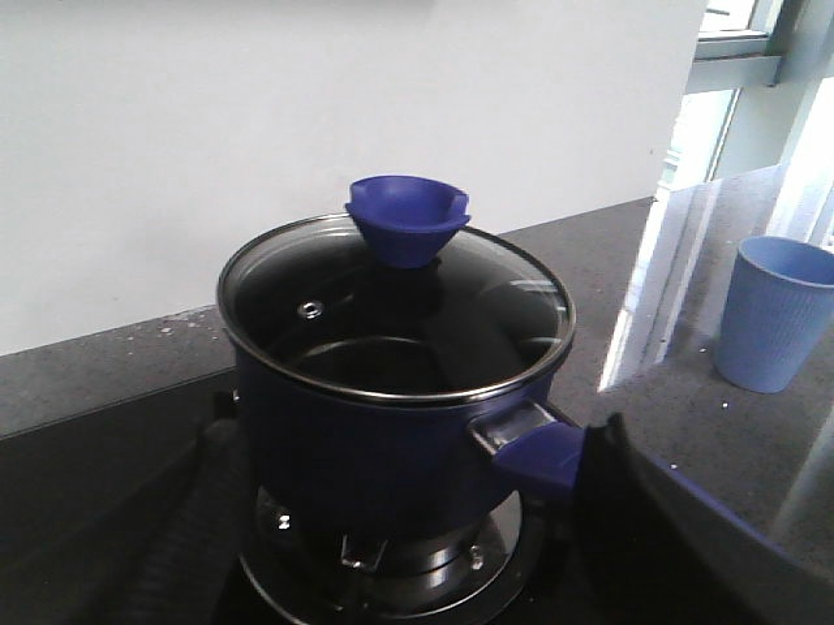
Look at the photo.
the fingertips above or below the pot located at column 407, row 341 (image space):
below
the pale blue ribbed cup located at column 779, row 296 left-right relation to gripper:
right
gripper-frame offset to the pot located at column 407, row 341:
0.2 cm left, 4.0 cm down, 13.8 cm forward
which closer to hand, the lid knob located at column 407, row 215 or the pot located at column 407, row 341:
the pot
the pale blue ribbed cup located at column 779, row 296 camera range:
46.6 cm
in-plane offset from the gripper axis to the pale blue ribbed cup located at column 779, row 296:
26.5 cm right, 9.8 cm down
